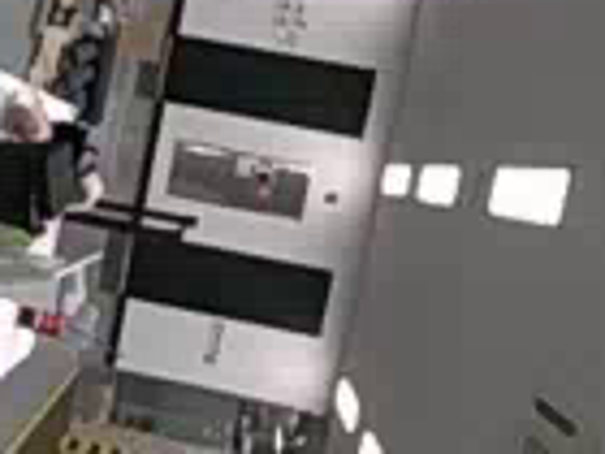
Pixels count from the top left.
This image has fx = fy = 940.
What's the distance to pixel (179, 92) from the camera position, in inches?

Maybe 356.2 in.

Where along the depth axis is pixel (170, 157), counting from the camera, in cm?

905.6 cm from the camera.

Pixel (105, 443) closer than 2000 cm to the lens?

yes

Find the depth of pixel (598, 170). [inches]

Approximately 178.6 in.

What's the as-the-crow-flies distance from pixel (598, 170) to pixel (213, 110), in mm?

Estimated: 5155 mm.

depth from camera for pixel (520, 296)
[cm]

518.8 cm or so.

